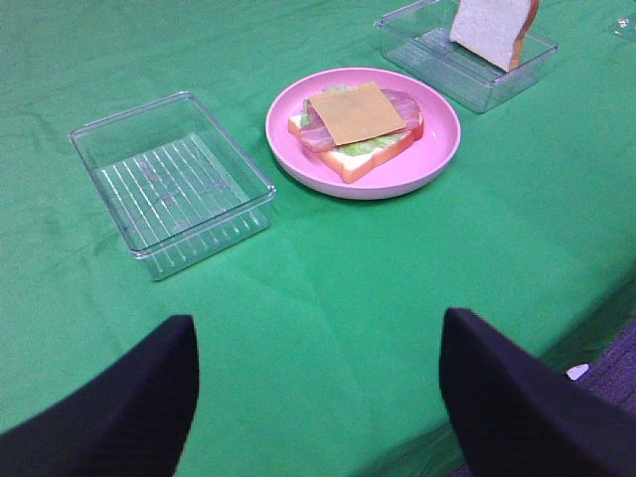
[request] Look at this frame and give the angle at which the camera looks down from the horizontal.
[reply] 51°
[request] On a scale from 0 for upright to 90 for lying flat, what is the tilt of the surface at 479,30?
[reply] 6°
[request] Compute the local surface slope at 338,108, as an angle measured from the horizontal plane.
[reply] 1°
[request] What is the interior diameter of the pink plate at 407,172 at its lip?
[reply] 0.200 m
